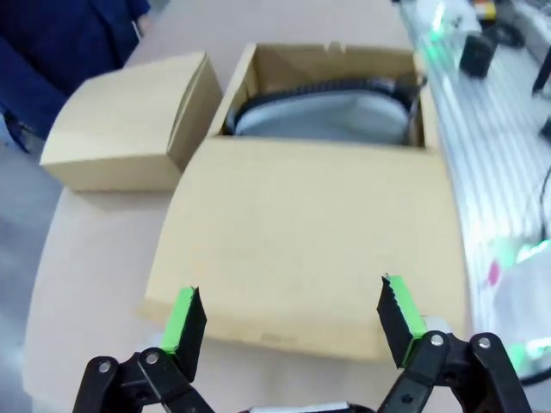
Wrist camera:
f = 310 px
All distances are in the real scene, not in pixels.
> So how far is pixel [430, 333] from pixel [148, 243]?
0.355 m
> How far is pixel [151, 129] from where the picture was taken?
0.339 m
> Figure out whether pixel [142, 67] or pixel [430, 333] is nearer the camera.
pixel [430, 333]
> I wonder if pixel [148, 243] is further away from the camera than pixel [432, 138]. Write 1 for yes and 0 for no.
1
